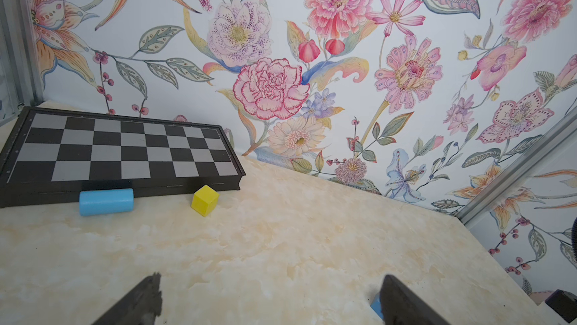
i want the chessboard at pixel x=67, y=152 where the light blue cylinder at pixel x=100, y=201 is. how far left/right, up/down and forward/back in camera terms? Answer in centimeters.
right by 6.2 / down by 5.9 / back by 2.1
Can you tell me if the light blue cylinder is right or left of the yellow cube at pixel x=205, y=197 in this shot?
left
